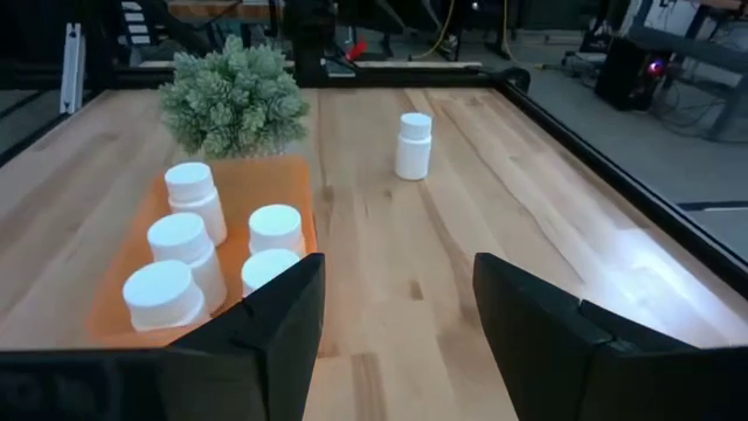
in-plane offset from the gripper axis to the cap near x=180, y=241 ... Left 5.3in, down 2.0in
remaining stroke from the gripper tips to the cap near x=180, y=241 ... 5.0in
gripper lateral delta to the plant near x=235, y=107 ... Left 5.6in
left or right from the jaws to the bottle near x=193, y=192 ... Left
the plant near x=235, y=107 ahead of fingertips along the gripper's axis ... 11.2in
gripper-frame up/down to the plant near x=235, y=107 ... Up 0.8in
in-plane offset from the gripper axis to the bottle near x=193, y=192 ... Left 6.1in, down 1.6in
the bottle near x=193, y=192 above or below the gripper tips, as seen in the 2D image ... Above
